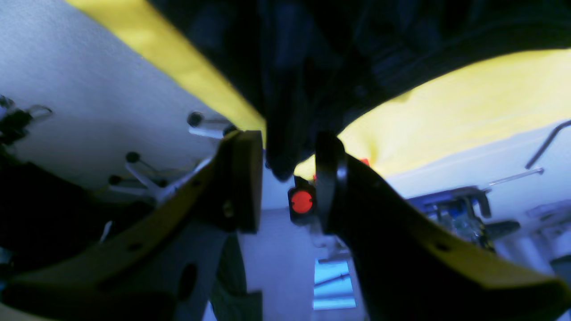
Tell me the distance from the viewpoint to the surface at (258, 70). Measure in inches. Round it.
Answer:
5in.
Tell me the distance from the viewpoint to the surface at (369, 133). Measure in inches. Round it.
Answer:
7in.
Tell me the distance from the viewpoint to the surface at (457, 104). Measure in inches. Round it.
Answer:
7in.
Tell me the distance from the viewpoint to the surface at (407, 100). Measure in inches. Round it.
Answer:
6in.
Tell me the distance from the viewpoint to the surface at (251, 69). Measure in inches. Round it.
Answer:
5in.
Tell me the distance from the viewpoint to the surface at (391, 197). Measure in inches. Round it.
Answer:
3in.
